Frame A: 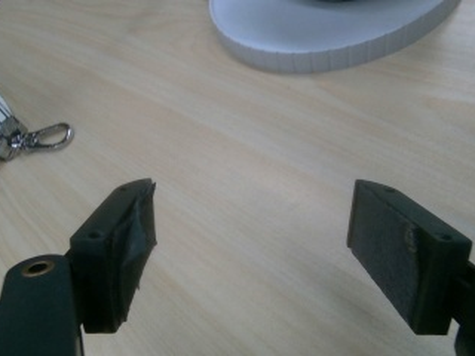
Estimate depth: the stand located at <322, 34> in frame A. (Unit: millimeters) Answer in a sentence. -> The stand located at <322, 34> in frame A lies at roughly 200 mm from the camera.
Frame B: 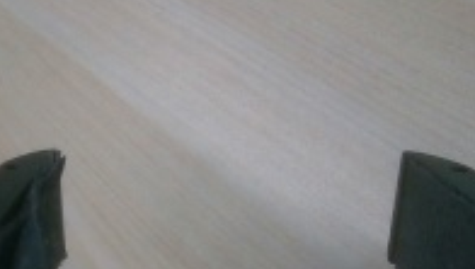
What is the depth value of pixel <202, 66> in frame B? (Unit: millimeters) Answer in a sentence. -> Measured from the camera, pixel <202, 66> in frame B is 166 mm away.
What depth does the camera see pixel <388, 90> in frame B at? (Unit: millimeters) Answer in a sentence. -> Measured from the camera, pixel <388, 90> in frame B is 152 mm away.
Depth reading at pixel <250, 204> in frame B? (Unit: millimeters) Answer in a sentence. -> The estimated depth of pixel <250, 204> in frame B from the camera is 144 mm.
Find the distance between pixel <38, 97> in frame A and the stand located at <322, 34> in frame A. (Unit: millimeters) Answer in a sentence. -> The distance of pixel <38, 97> in frame A from the stand located at <322, 34> in frame A is about 238 mm.
